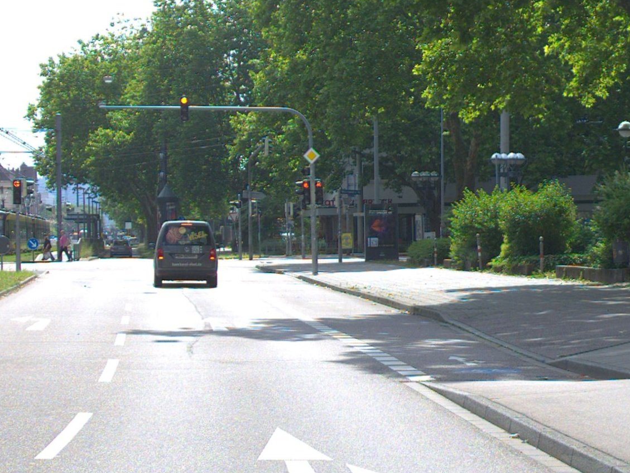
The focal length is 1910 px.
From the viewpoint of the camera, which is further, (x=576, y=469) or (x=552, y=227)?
(x=552, y=227)

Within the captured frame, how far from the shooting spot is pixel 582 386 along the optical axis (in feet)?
55.1

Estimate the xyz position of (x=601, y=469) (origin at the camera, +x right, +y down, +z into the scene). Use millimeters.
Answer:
(1765, 1431, 11725)

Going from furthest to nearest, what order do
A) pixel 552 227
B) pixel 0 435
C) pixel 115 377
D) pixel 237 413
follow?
pixel 552 227
pixel 115 377
pixel 237 413
pixel 0 435

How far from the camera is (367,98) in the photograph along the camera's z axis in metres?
76.5

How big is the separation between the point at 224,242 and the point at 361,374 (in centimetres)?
3381

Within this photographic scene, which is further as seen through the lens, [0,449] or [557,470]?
[0,449]

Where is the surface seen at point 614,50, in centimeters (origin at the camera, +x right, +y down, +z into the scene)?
(787, -486, 5023)

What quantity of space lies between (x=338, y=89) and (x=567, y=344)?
53183mm

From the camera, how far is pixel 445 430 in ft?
46.9

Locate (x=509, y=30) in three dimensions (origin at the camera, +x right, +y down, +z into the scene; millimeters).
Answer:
(4621, -4844, 45293)

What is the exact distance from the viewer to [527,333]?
26487 millimetres

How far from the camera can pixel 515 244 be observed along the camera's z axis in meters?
58.9

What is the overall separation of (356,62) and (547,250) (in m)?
25.3

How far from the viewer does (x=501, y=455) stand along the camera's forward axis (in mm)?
12844

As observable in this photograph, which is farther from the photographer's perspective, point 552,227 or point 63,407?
point 552,227

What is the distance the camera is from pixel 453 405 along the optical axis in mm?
16334

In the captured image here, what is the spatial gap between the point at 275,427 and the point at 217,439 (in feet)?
2.73

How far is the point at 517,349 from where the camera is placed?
23.6 meters

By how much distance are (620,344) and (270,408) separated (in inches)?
312

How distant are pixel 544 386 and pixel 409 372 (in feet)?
9.31

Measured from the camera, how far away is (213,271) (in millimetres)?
53015

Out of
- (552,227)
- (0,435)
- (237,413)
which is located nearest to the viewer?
(0,435)
